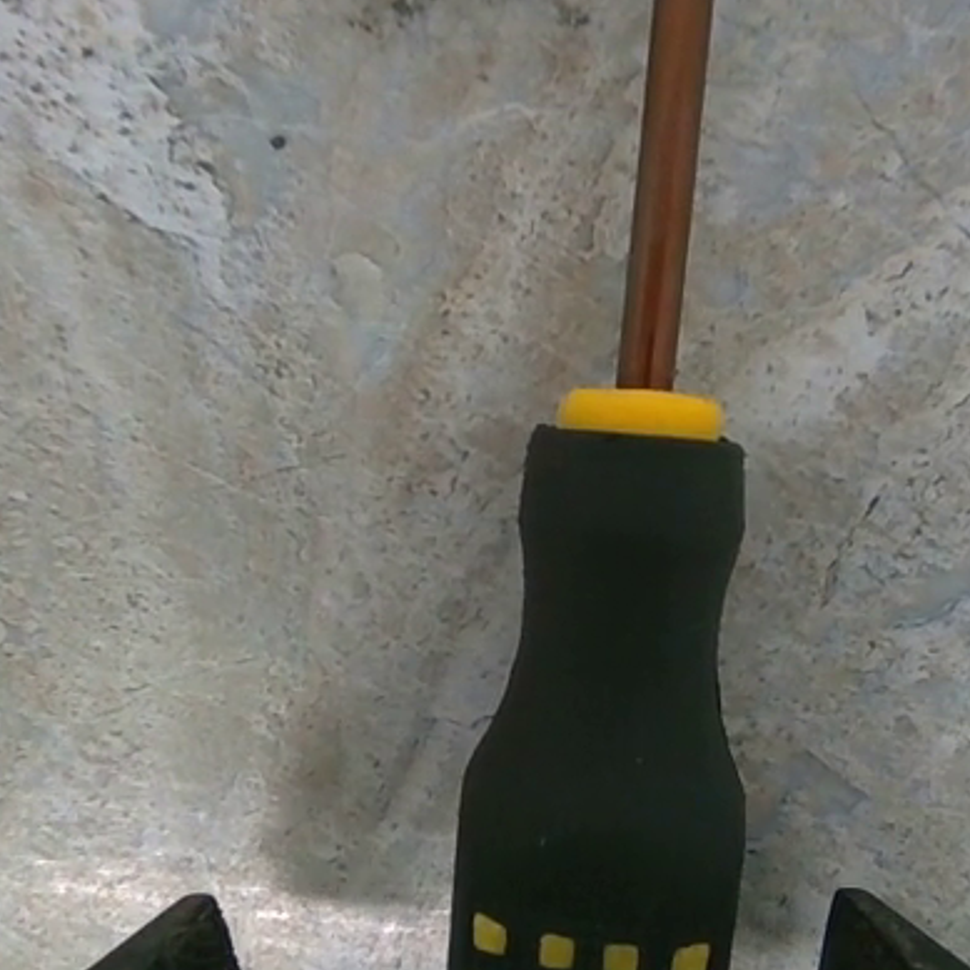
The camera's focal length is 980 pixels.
Q1. I want to know how far the screwdriver near (x=604, y=789) is from the camera. (in cm)
A1. 7.9

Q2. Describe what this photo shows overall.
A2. A screwdriver with a black and yellow handle lies on a mottled grey and beige, stone-like surface, its shaft running out of view at the top. Two dark gripper tips poke in at the bottom, one on either side of the handle.

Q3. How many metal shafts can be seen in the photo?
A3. Just one

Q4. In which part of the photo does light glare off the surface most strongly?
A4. The lower left

Q5. sideways offset the screwdriver near (x=604, y=789) vs gripper
(in cm) Positive means right.
A5. +0.6

